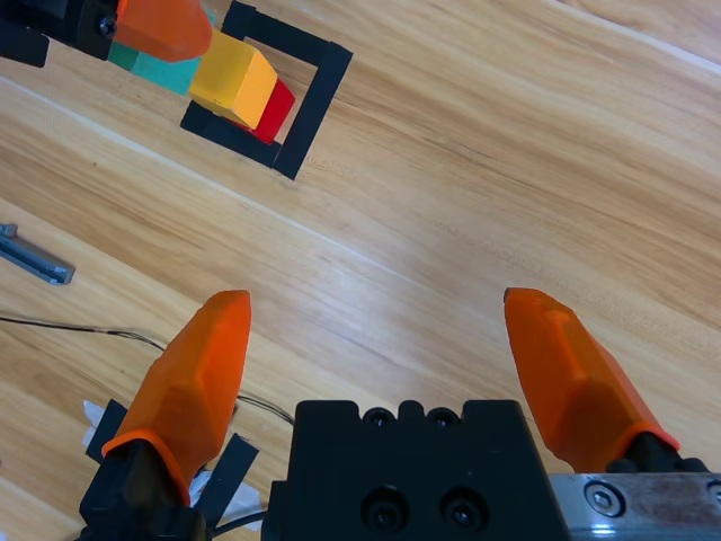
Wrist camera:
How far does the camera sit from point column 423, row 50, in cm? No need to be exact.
31 centimeters

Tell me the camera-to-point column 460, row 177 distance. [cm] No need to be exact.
32 centimeters

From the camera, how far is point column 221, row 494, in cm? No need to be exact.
36 centimeters

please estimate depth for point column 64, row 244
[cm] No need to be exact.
36 centimeters

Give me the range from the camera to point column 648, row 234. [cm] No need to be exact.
30 centimeters

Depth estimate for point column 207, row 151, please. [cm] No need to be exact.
34 centimeters

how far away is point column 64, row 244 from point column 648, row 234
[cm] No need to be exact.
45 centimeters

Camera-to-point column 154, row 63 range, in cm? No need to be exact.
19 centimeters

